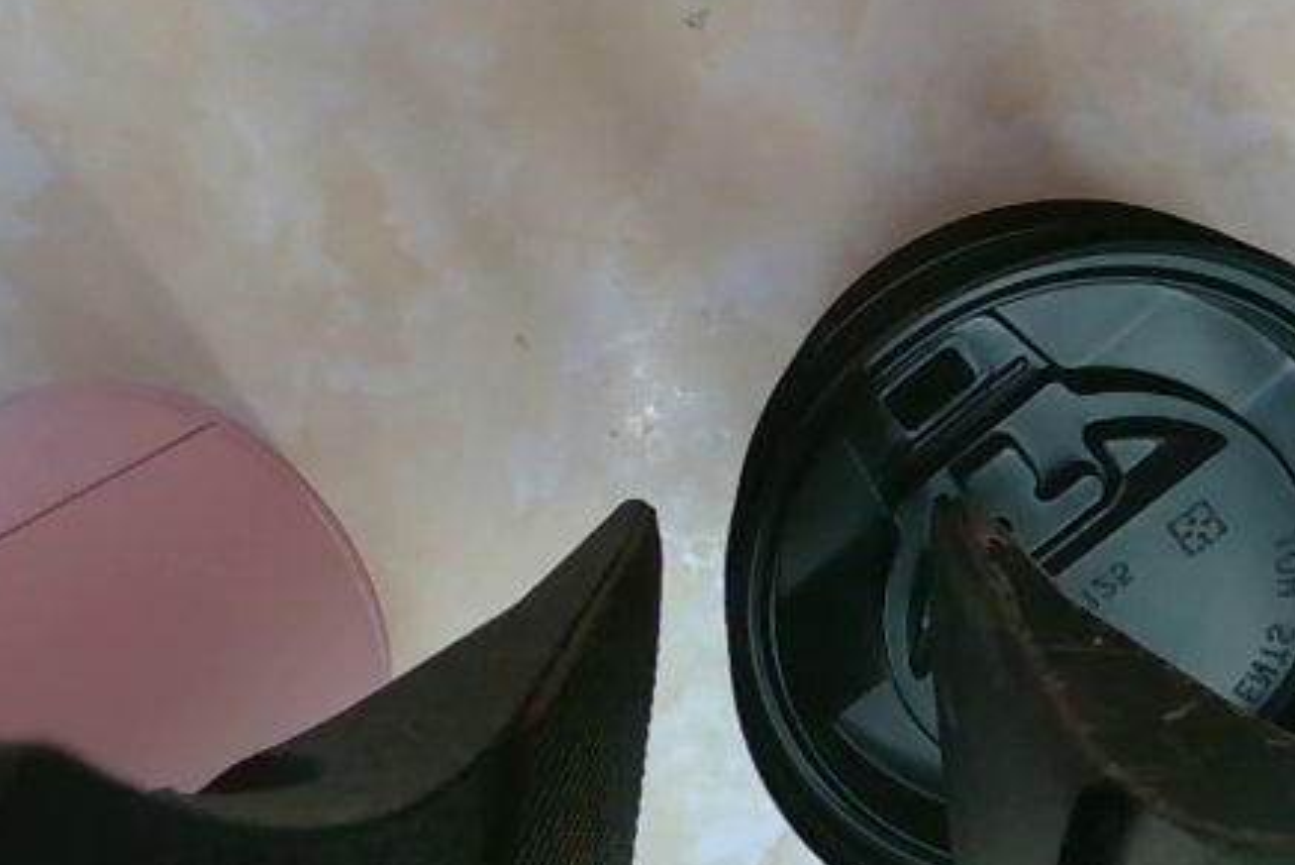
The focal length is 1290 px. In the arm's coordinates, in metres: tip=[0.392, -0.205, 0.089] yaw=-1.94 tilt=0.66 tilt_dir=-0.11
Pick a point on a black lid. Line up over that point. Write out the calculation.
Black lid: pixel (1082, 370)
Spot straight below the gripper: (804, 509)
Error right in the image ~ 0.032 m
Error up in the image ~ 0.017 m
Image right, in the arm's axes = (cos(yaw), sin(yaw)) = (cos(-1.94), sin(-1.94)) = (-0.361, -0.933)
Image up, in the arm's axes = (-sin(yaw), cos(yaw)) = (0.933, -0.361)
Move = error right * image right + error up * image up = 0.032 * (-0.361, -0.933) + 0.017 * (0.933, -0.361) = (0.004, -0.036) m
New position = tip + move = (0.392, -0.205) + (0.004, -0.036) = (0.396, -0.241) m
Length of the move = sqrt(0.004**2 + (-0.036)**2) = 0.036 m
Already lined up (within 0.02 m)? 0.036 >= 0.02, so no
